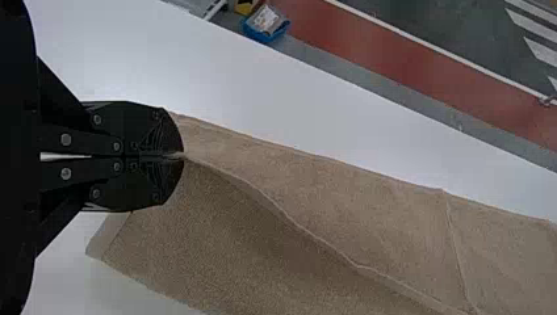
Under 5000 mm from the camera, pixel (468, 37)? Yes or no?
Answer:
Yes
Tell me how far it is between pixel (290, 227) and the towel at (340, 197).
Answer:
Estimated: 82 mm.
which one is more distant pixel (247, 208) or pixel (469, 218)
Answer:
Pixel (469, 218) is further away.
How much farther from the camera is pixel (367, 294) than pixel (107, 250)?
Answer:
Looks like 45 mm.
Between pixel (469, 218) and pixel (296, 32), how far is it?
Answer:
They're about 2057 mm apart.
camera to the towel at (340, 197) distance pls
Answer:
352 mm from the camera.
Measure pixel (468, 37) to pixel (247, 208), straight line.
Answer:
3932 mm
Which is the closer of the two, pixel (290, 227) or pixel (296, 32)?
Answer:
The nearer one is pixel (290, 227).
